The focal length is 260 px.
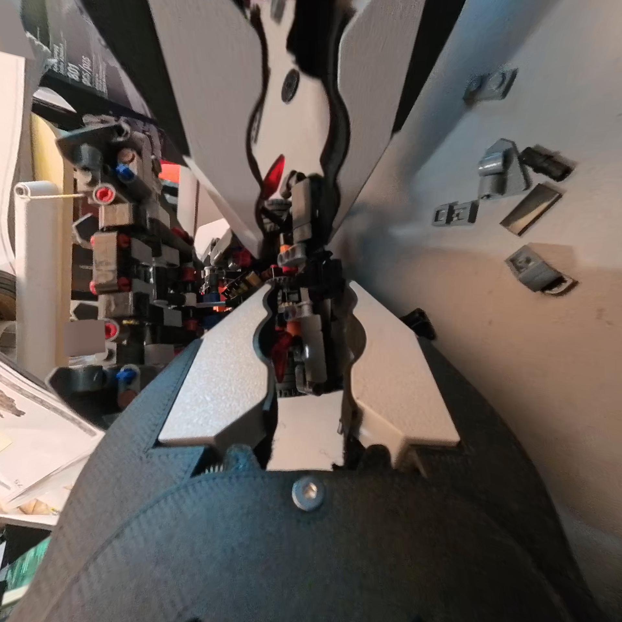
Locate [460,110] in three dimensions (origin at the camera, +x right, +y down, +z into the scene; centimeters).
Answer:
(6.4, -8.7, 11.3)

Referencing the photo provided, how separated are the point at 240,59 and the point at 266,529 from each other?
0.355 feet

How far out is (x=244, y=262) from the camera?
0.608 ft

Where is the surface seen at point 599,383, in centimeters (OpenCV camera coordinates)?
(8.7, 2.2, 7.9)

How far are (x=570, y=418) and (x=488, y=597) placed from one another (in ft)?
0.242

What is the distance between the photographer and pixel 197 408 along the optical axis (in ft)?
0.226

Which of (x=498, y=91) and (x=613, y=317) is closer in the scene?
(x=613, y=317)

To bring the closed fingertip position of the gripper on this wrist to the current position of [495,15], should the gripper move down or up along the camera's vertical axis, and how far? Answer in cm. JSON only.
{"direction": "up", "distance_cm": 10.1}

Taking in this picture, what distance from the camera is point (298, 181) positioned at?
0.470 ft

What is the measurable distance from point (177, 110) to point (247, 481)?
97 millimetres

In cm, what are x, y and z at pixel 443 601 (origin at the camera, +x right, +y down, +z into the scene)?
(1.9, 4.2, 3.8)

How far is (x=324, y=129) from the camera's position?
0.603 ft

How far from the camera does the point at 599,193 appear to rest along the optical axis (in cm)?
8.0

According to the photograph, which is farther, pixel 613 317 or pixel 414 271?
pixel 414 271

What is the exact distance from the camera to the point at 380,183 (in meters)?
0.145

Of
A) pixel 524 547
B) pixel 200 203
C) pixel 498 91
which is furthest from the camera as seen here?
pixel 200 203

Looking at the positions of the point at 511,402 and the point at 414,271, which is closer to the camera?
the point at 511,402

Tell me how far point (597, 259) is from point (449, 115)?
0.084 m

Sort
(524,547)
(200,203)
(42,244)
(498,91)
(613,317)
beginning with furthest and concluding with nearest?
(200,203) > (42,244) > (498,91) > (613,317) > (524,547)

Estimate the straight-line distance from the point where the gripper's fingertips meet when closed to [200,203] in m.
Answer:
0.371

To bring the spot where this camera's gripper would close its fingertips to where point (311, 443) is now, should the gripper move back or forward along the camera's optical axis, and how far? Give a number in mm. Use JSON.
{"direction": "forward", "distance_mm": 35}

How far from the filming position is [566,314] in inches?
3.35

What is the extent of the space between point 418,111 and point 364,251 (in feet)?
0.233

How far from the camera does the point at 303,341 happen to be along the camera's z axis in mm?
135

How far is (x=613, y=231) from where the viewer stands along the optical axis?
7.8 centimetres

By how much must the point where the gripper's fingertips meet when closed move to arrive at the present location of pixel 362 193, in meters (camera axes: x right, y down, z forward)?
(0.030, -0.055, 0.004)

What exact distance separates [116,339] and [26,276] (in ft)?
0.787
